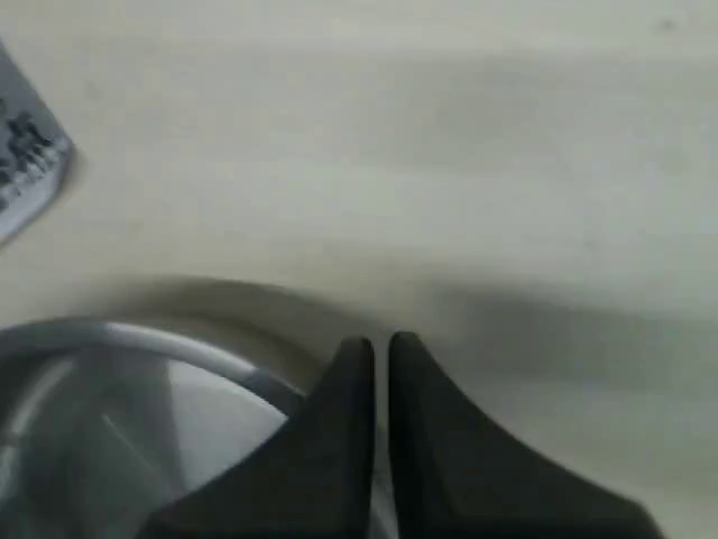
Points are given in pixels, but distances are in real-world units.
**How far apart, point to point, are the point at (x=448, y=103) and the point at (x=504, y=473)? No need to be exact.**
11 cm

**How far apart, point to point, are the point at (x=414, y=483) and the point at (x=691, y=405)? No need to be exact.**
12 cm

**How far apart, point to point, are the point at (x=215, y=467) and the point at (x=522, y=65)? No need to be exact.**
16 cm

**Farther one, the point at (x=414, y=483) or the point at (x=215, y=467)?**
the point at (x=215, y=467)

**Which is nearer in depth, the point at (x=504, y=473) or the point at (x=522, y=65)?**
the point at (x=504, y=473)

**Is the point at (x=128, y=464) nearer to the camera than the point at (x=691, y=405), or the other way round?**
the point at (x=691, y=405)

